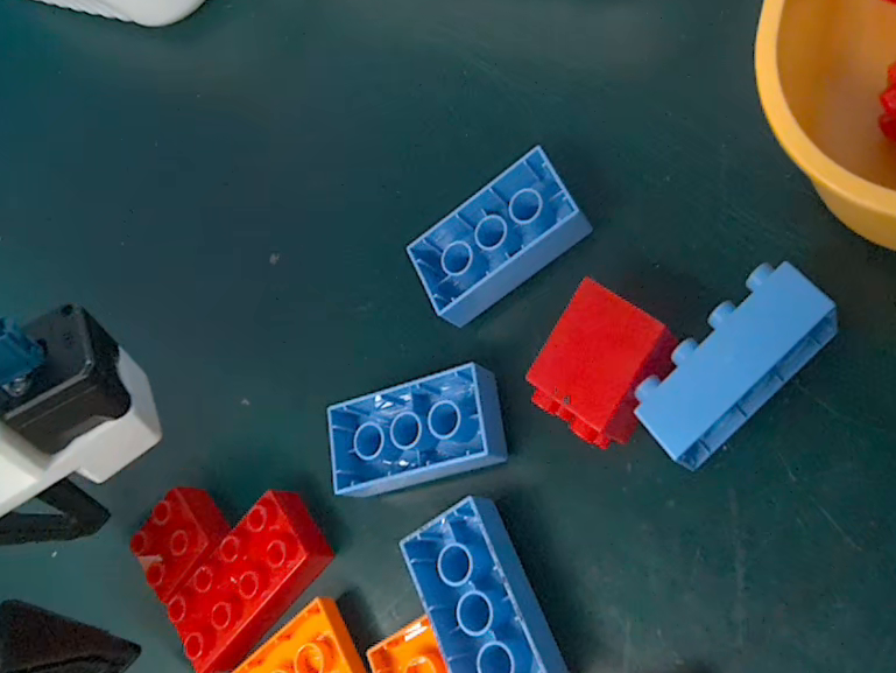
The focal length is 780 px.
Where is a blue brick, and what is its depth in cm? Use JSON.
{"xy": [771, 331], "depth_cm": 23.9}
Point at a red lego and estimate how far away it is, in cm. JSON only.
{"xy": [608, 345], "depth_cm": 26.1}
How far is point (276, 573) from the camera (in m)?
0.31
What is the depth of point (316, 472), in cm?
33.0
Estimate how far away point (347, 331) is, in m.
0.34
